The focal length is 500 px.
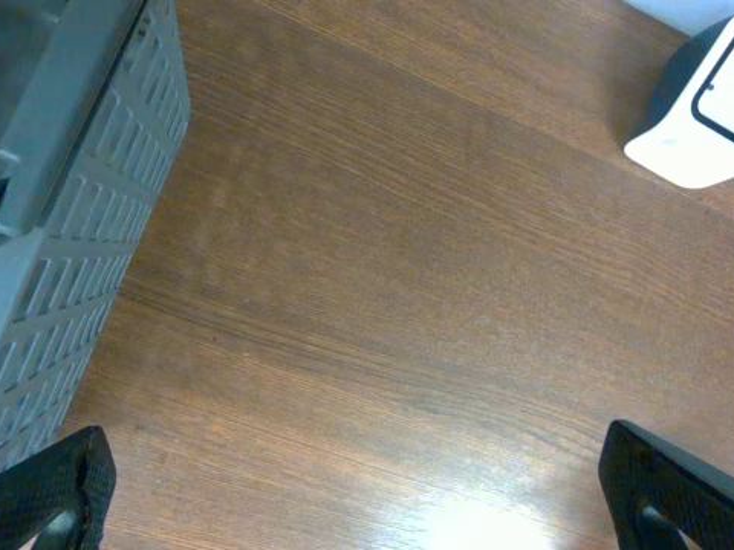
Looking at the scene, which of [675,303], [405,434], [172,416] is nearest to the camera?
[172,416]

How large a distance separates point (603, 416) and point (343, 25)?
17.00 inches

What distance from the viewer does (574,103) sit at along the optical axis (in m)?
0.466

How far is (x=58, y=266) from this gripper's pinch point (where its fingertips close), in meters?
0.182

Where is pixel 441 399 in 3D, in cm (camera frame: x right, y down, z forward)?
(6.6, 11.2, 44.7)

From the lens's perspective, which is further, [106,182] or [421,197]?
[421,197]

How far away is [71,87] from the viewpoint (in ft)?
0.445

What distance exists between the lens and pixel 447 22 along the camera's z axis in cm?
44.6

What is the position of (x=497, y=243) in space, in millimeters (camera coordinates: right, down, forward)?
(119, -29, 454)

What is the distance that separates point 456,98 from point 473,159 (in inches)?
2.24

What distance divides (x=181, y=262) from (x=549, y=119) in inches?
13.94

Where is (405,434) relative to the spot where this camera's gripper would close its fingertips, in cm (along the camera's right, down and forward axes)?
(3.7, 10.8, 34.7)

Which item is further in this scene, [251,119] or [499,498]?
[499,498]

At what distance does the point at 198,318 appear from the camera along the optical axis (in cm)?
41.3

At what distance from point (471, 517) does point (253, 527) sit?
0.196m

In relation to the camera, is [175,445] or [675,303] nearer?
[175,445]

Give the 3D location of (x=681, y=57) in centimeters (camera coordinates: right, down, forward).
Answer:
(28.2, -19.6, 44.5)

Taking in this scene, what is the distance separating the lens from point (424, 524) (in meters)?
0.445

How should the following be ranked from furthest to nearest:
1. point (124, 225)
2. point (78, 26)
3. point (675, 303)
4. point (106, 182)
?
point (675, 303)
point (124, 225)
point (106, 182)
point (78, 26)

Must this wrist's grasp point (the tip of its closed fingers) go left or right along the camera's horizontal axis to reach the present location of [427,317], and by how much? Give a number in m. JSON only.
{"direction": "right", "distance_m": 0.056}

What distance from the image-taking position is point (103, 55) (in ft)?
0.454

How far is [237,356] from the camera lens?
418mm

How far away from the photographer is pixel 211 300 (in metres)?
0.415

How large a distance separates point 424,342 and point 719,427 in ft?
1.042

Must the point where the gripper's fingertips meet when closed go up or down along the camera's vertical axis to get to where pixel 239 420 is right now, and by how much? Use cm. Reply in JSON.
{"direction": "down", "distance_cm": 9.0}

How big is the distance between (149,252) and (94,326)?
0.090 m

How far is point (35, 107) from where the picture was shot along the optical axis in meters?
0.134
